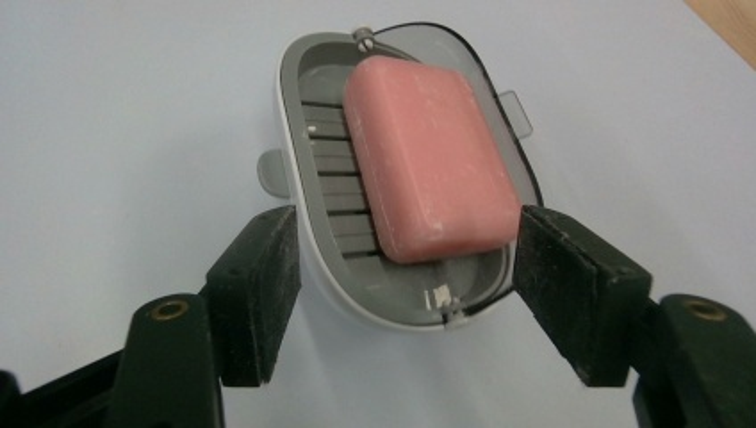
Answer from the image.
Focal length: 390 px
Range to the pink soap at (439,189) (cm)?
The pink soap at (439,189) sits about 12.7 cm away.
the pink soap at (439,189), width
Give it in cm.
I'd estimate 5.0 cm.
